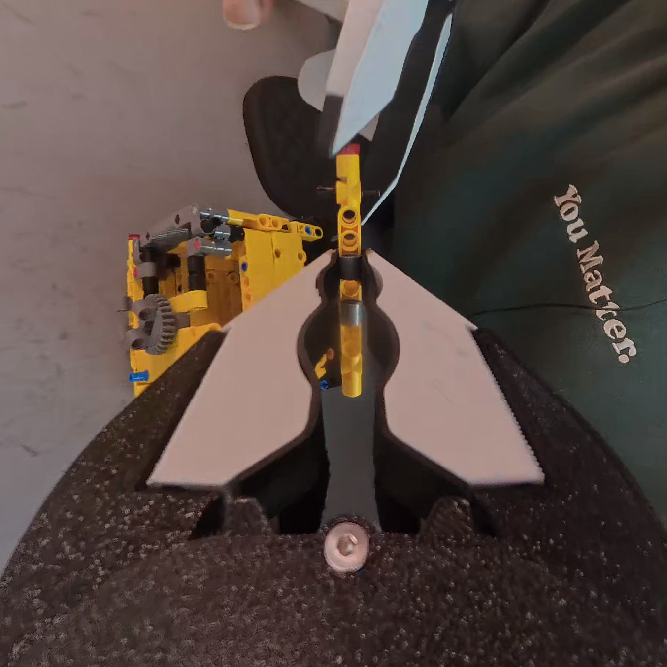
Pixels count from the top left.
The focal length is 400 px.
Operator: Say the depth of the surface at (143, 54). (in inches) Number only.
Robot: 10
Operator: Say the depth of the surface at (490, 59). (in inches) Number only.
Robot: 12
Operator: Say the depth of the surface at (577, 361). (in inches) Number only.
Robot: 10
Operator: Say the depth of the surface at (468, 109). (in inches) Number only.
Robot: 12
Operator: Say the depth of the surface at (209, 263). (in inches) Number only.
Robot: 8
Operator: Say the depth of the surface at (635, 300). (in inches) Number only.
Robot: 9
